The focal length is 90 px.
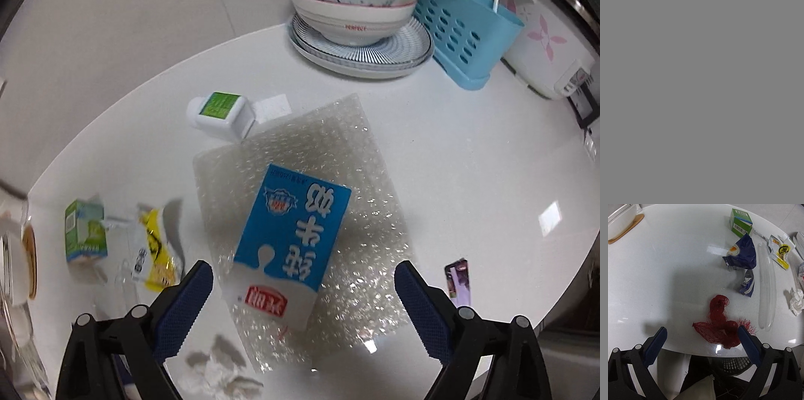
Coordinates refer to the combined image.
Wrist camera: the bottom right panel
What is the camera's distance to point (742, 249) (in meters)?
0.116

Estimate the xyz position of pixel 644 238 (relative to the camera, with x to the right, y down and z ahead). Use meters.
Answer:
(-0.151, -0.161, 0.153)

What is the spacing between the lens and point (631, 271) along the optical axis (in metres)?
0.134

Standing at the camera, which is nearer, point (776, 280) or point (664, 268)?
point (664, 268)

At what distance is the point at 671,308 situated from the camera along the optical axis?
0.431 feet

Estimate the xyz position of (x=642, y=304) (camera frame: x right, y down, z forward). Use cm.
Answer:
(-10.5, 0.4, 12.7)

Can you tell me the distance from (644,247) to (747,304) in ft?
0.788

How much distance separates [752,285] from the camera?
123mm

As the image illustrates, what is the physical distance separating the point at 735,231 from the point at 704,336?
0.234m

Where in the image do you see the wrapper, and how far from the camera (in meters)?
[744,253], 0.113 meters

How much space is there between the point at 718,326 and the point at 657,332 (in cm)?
7.5

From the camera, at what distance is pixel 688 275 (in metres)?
0.144

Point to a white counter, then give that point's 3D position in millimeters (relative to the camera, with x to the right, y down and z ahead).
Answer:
(657, 279), at (-80, -38, 137)

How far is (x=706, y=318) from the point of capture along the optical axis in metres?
0.134

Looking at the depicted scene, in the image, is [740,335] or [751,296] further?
[751,296]

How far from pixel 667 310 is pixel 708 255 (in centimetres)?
11.8

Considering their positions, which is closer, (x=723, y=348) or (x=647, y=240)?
(x=723, y=348)

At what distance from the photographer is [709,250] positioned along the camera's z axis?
6.18 inches

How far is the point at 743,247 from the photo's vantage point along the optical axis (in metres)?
0.115
